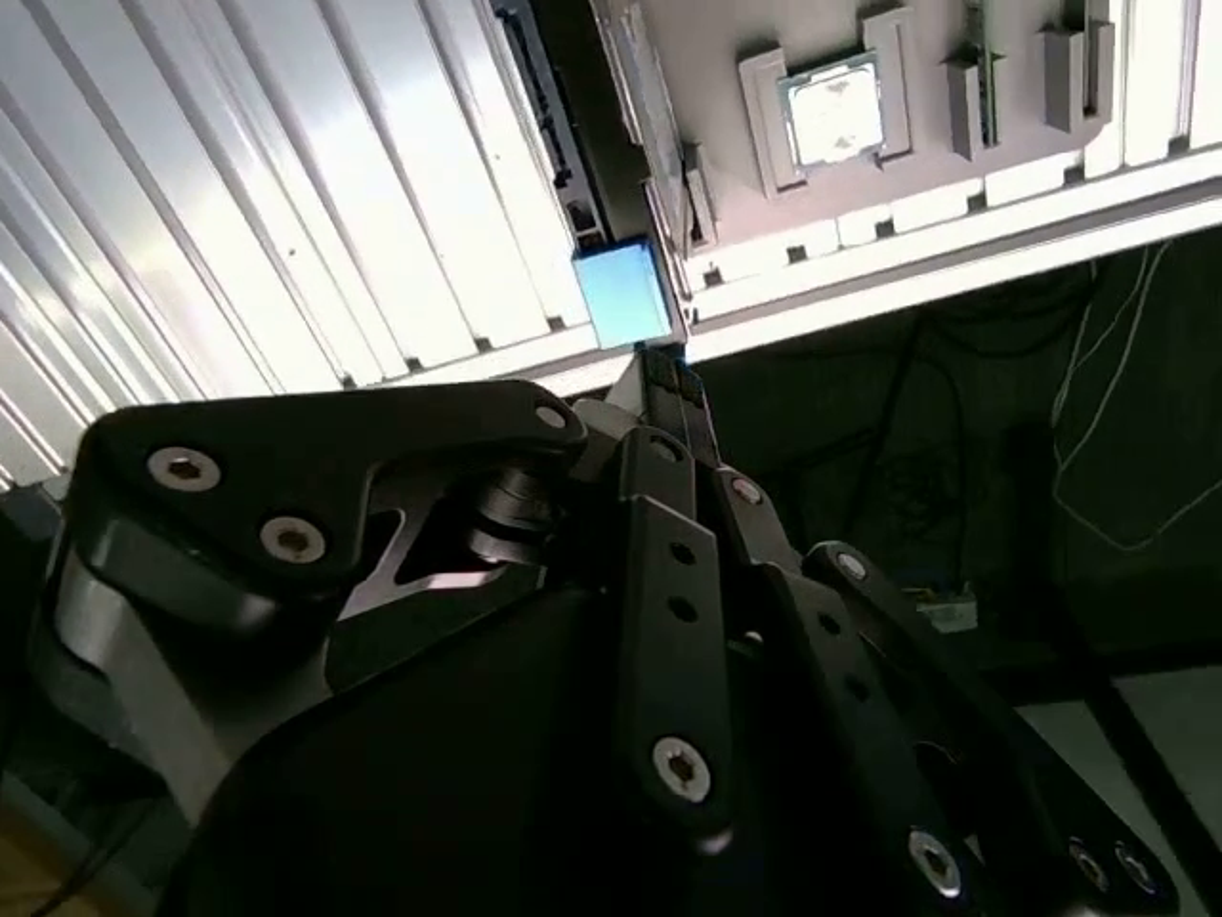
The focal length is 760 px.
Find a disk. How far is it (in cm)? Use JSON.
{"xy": [621, 291], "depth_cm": 19.7}
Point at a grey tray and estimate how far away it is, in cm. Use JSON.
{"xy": [894, 190], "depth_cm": 32.1}
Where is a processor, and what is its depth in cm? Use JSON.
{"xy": [835, 111], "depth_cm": 29.5}
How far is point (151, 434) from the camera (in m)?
0.074
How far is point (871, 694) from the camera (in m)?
0.085
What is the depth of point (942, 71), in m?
0.293
